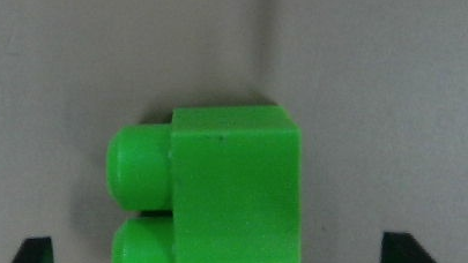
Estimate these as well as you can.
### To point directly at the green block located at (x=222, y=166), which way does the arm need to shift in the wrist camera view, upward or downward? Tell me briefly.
It has to go up to point at the green block located at (x=222, y=166).

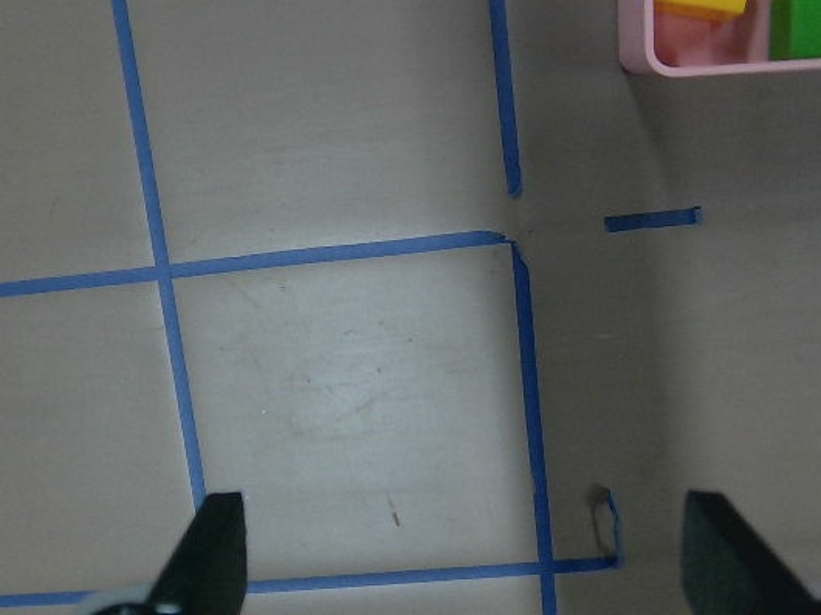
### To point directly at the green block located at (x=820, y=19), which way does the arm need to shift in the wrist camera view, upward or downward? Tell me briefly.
It has to go up to point at the green block located at (x=820, y=19).

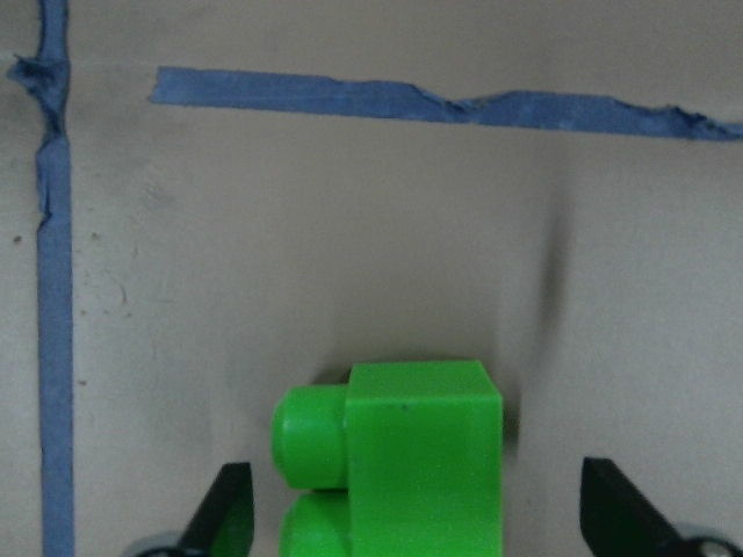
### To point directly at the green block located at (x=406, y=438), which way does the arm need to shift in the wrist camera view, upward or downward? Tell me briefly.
It has to go up to point at the green block located at (x=406, y=438).

